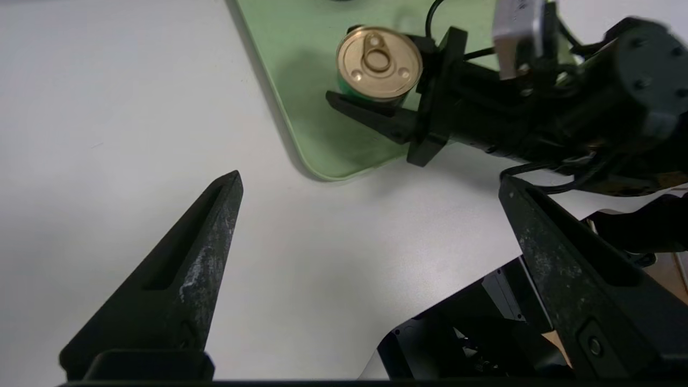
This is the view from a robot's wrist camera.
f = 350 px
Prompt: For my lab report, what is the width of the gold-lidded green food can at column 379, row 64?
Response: I'd estimate 6.8 centimetres.

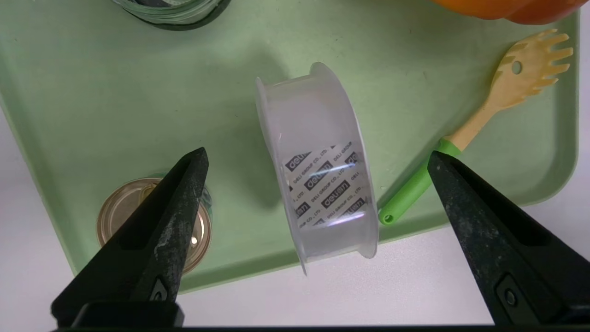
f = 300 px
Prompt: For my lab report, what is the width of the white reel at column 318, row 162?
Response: I'd estimate 3.6 centimetres.

